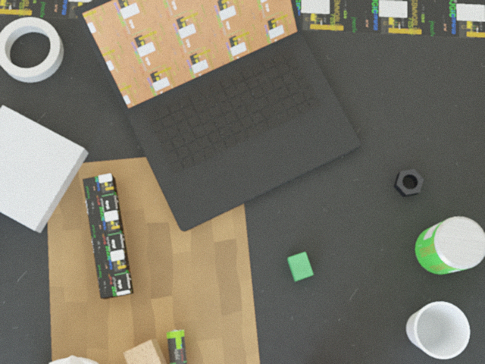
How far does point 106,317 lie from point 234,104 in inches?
15.44

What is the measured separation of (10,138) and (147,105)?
0.723 feet

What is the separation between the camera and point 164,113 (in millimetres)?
1043

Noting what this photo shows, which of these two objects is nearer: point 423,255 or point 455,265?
point 455,265

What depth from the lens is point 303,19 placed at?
1774 mm

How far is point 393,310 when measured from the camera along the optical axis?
991 millimetres

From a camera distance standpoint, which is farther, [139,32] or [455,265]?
[139,32]

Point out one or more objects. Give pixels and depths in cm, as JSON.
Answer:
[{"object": "block", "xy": [300, 266], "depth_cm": 98.3}, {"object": "cup", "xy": [439, 330], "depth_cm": 98.1}]

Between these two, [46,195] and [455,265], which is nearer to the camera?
[455,265]

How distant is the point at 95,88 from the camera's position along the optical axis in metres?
1.066

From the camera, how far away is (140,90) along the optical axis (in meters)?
1.024

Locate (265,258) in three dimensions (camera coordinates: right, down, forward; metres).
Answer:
(0.036, 0.121, 1.007)

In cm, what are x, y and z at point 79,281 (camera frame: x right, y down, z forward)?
(-25.4, 15.5, 99.8)

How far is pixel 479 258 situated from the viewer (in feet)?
2.948

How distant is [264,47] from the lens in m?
1.062

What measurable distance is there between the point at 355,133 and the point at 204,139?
0.244m

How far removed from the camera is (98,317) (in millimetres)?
986

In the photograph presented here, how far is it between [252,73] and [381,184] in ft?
0.908
